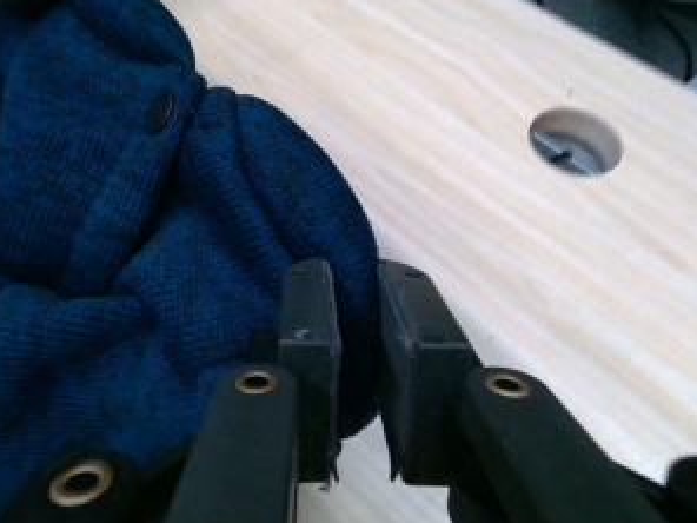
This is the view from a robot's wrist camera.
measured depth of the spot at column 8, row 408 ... 86 mm.
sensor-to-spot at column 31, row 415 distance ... 89 mm.
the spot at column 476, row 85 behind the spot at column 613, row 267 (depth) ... 59 mm.
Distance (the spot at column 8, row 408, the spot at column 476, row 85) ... 300 mm.
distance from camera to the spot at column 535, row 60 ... 333 mm.
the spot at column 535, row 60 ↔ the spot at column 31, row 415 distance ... 338 mm.
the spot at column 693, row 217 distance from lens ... 277 mm.
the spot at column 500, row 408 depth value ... 64 mm.
